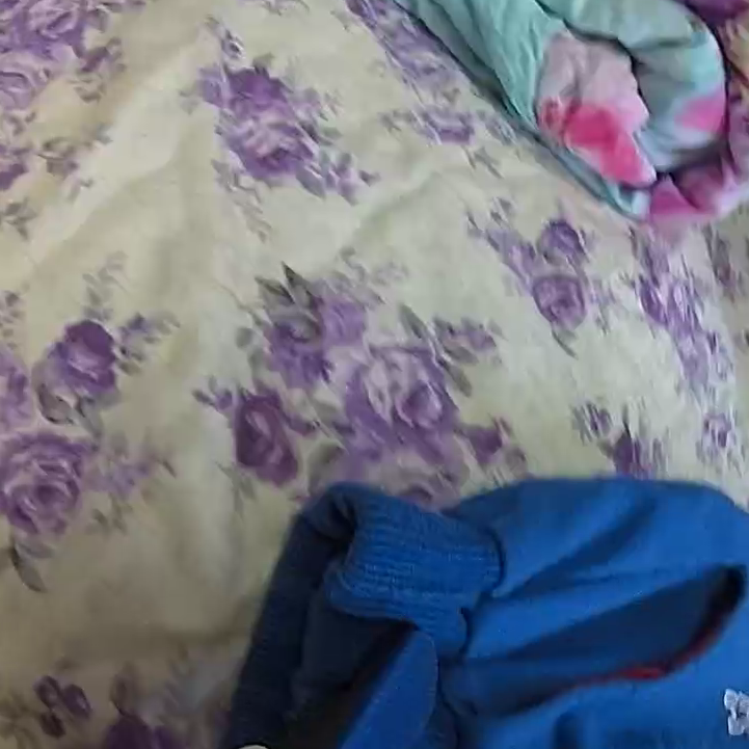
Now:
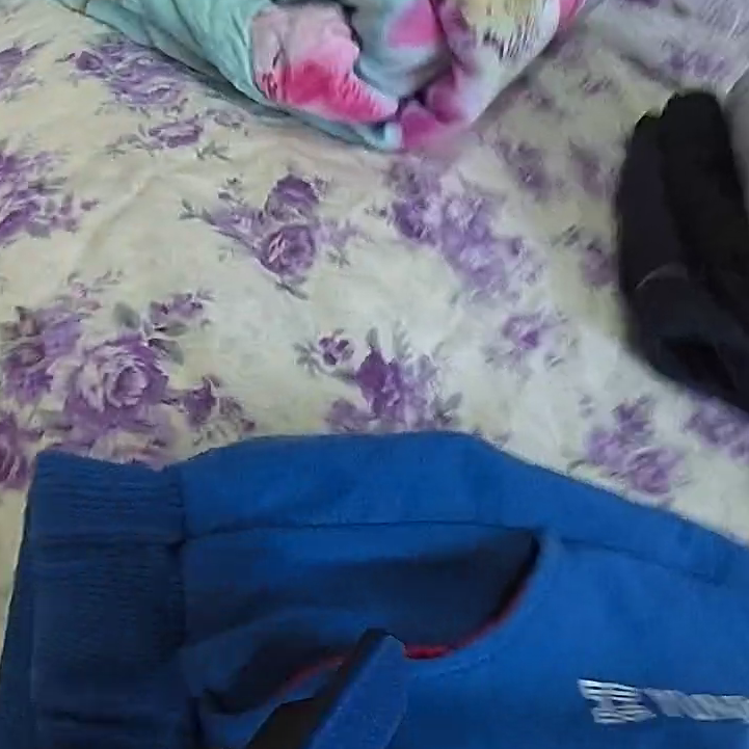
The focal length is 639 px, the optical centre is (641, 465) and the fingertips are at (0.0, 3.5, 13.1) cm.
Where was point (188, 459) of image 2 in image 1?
[472, 500]
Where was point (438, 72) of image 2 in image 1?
[703, 159]
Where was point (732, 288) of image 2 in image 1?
out of view
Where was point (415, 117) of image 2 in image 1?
[667, 194]
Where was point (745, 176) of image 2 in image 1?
out of view
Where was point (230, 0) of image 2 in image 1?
[527, 8]
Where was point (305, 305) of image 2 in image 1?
[575, 365]
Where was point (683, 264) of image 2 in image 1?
out of view
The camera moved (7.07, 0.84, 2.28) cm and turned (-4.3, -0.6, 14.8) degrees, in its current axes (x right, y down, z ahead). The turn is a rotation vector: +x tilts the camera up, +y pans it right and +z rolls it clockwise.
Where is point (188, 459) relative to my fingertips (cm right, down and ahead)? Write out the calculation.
Match in image 1: (472, 500)
Lens distortion: too large to triangulate
Depth by eye ≈ 11.2 cm
Right of the camera ≈ -9.7 cm
Down from the camera ≈ -0.1 cm
From the fingertips = (right, down, depth) − fingertips = (-9.7, -0.1, 11.2) − (0.0, 3.5, 13.1) = (-9.7, -3.6, -1.9) cm
If I closed now, would that point be between the fingertips? no
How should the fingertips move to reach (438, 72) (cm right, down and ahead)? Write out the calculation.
Match in image 1: (703, 159)
Lens distortion: too large to triangulate
Depth by eye ≈ 19.9 cm
Right of the camera ≈ -7.7 cm
Down from the camera ≈ -14.9 cm
From the fingertips = (right, down, depth) − fingertips = (-7.7, -14.9, 19.9) − (0.0, 3.5, 13.1) = (-7.7, -18.4, 6.8) cm
If I closed now, would that point be between the fingertips? no
